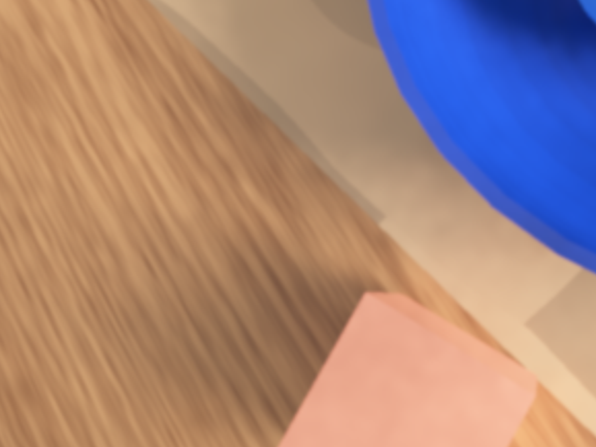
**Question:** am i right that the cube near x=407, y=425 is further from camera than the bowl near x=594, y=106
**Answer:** no

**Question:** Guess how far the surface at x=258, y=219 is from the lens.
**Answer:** 18.1 centimeters

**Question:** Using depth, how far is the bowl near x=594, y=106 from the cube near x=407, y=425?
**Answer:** 8.0 centimeters

